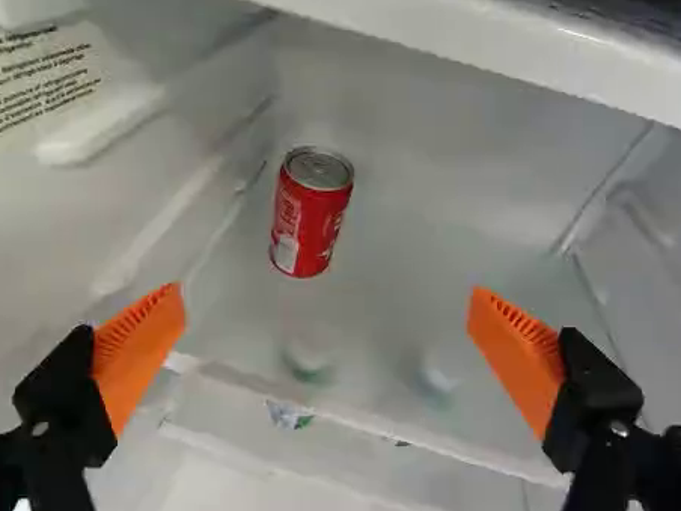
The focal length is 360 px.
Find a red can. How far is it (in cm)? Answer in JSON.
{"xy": [312, 216], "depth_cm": 27.0}
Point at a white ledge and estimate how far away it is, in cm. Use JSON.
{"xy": [437, 9], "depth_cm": 8.9}
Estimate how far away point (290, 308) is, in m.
0.328
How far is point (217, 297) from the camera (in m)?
0.310
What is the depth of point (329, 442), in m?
0.368
